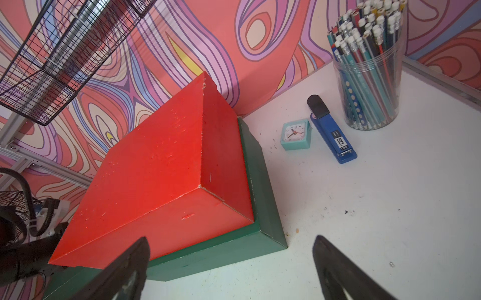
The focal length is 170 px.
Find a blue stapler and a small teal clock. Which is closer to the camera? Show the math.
Blue stapler: pixel (329, 130), depth: about 33.7 cm
Small teal clock: pixel (296, 129), depth: about 40.9 cm
Depths: 33.7 < 40.9
Closer to the camera: blue stapler
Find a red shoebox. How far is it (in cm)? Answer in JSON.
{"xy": [167, 191], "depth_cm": 19.5}
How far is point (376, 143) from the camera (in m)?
0.317
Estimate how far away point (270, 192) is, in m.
0.356
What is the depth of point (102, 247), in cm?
25.4
